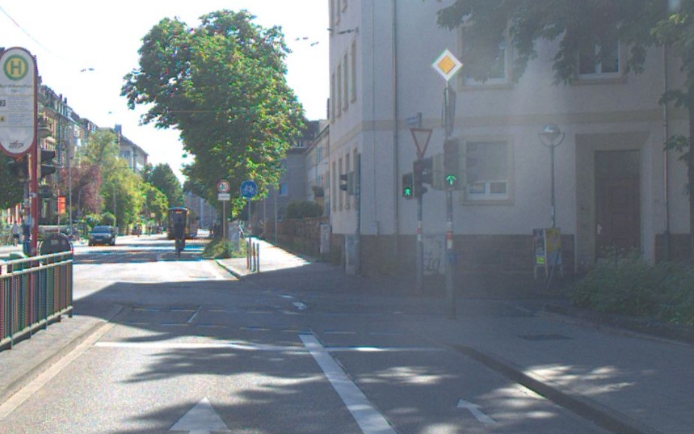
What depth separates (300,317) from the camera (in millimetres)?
23485

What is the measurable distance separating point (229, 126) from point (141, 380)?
5192 cm

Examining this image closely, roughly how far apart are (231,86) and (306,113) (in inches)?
451

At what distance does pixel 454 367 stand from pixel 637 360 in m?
2.09

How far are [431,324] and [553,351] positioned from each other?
6297mm

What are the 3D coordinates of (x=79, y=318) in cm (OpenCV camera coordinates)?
(-431, 157, 2083)

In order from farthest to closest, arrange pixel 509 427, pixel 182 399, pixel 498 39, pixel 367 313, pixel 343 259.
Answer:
pixel 343 259 > pixel 498 39 > pixel 367 313 > pixel 182 399 > pixel 509 427

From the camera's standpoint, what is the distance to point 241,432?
9.78 meters

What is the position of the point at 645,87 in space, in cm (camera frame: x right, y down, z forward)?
(771, -320, 3423)

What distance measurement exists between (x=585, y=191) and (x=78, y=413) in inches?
1016

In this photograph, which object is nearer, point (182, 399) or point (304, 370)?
point (182, 399)

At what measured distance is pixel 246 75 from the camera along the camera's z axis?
214 ft

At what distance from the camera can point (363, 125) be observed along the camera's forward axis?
36772mm

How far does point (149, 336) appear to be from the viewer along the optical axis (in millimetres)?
18683

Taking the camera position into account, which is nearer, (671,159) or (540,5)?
(540,5)

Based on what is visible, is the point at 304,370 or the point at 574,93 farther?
the point at 574,93

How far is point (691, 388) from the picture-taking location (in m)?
11.7

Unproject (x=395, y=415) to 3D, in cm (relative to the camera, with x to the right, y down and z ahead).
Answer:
(40, 157, 1086)

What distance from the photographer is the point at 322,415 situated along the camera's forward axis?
10855 millimetres

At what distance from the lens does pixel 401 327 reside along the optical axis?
21423 mm

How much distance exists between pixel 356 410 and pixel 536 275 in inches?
872

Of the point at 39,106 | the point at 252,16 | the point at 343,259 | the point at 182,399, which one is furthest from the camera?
the point at 252,16

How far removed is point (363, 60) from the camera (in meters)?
36.6
